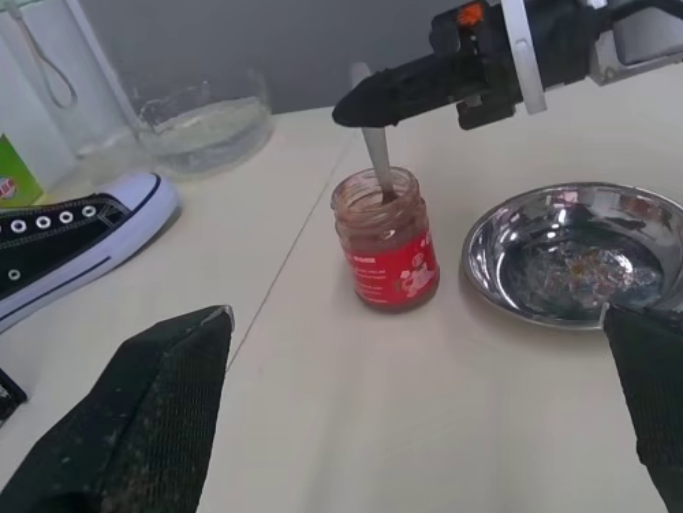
Is distance camera to the surface at (570, 260) smaller than 0.5 m? Answer in JSON.
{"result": true}
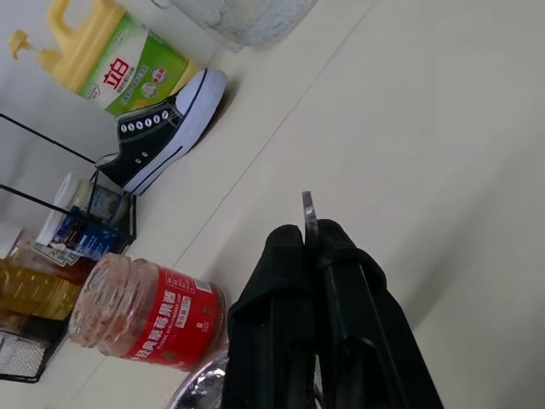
Is distance camera to the surface at (203, 262) smaller than 0.2 m? Answer in JSON.
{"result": false}
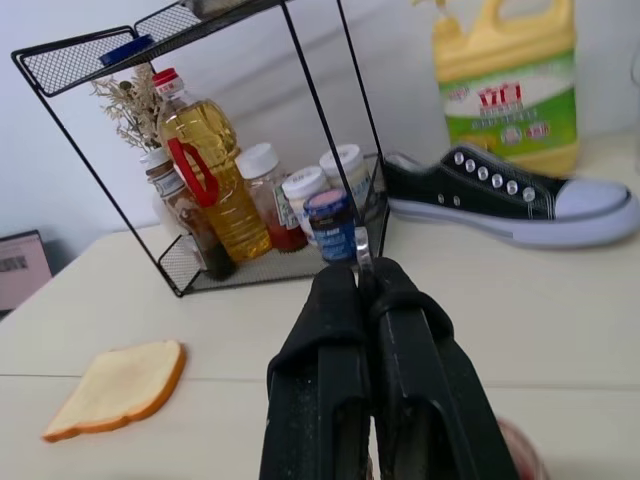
Is distance camera to the surface at (17, 54) smaller than 0.2 m? Answer in JSON.
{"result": false}
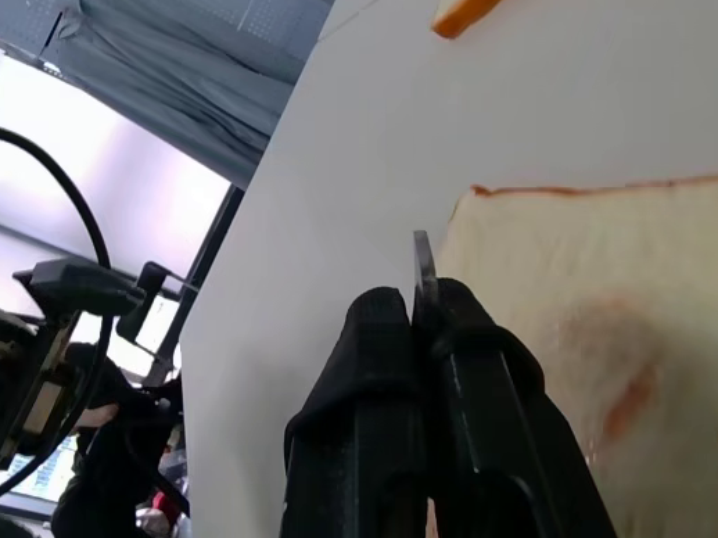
Is distance camera to the surface at (178, 126) smaller than 0.9 m? Answer in JSON.
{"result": false}
